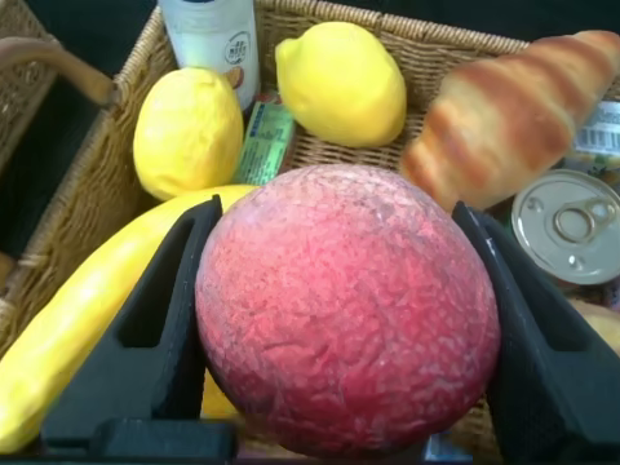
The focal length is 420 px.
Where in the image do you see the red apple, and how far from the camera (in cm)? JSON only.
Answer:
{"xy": [345, 297], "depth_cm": 7.8}

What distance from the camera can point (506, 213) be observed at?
0.228 metres

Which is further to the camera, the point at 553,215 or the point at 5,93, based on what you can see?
the point at 5,93

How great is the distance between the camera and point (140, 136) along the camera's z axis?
21.9 cm

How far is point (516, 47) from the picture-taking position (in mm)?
241

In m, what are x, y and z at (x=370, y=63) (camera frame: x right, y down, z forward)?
(0.032, -0.090, 0.225)

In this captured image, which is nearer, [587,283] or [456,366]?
[456,366]

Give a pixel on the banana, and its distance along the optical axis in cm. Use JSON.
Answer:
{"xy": [75, 328], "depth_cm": 18.1}

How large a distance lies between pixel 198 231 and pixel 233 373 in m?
0.044

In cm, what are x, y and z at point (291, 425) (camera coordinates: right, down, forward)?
(-0.4, 3.7, 8.0)

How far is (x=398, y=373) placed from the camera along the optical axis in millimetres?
76

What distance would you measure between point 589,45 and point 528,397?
203mm

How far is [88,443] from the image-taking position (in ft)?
0.218

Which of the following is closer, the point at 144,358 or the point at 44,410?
the point at 144,358

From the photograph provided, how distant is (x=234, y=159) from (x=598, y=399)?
20.1cm

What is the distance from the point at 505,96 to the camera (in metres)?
0.199

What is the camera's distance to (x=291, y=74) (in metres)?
0.235

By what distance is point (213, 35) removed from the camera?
0.717 ft

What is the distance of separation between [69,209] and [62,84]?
16.1 centimetres
